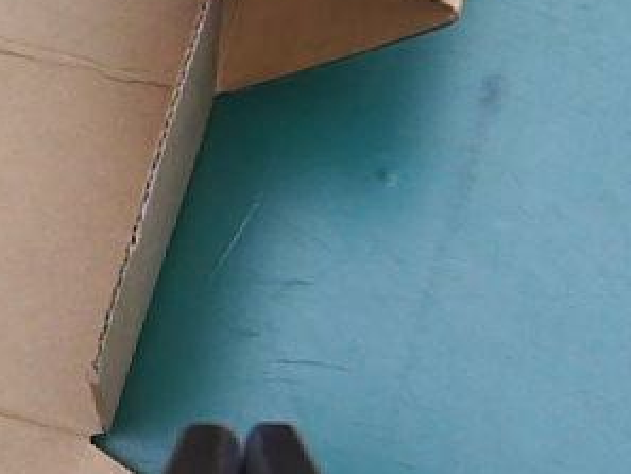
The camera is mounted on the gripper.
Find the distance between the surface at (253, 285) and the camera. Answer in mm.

276

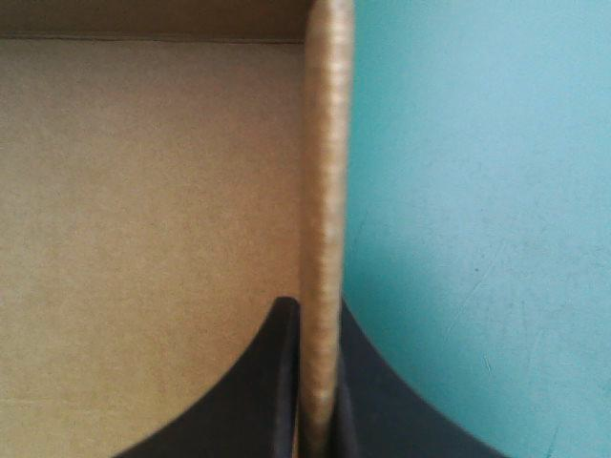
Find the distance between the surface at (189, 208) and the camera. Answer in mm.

169

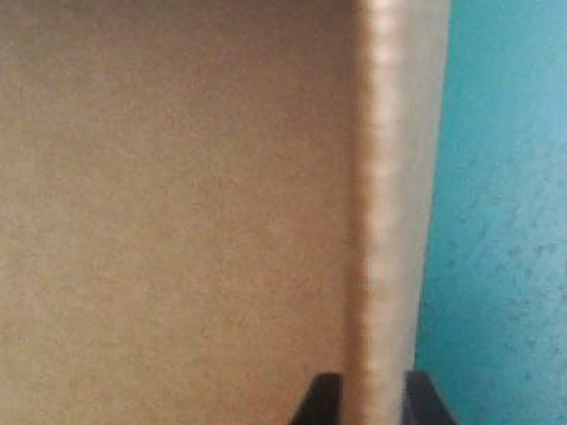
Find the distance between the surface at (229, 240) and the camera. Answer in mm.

174

